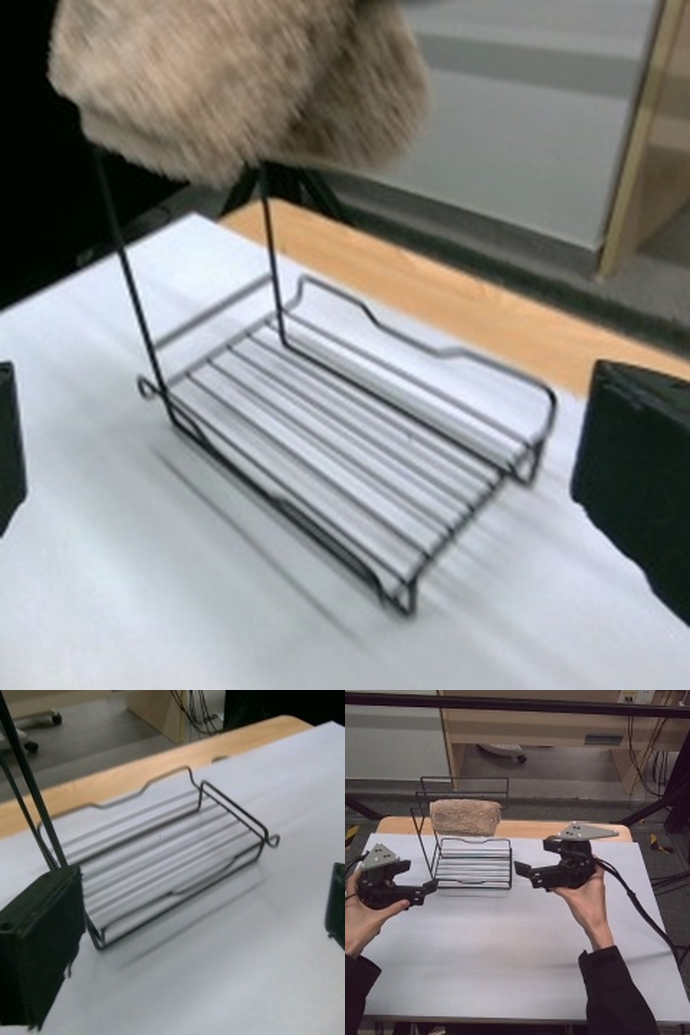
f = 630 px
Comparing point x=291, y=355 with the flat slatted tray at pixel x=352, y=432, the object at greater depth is point x=291, y=355.
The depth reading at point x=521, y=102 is 1.45 m.
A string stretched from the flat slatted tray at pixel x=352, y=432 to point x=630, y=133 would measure 1.21 m.
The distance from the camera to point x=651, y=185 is 1.51 m.
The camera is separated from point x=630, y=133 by 1.36 m.
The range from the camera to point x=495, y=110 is 1.49 m.
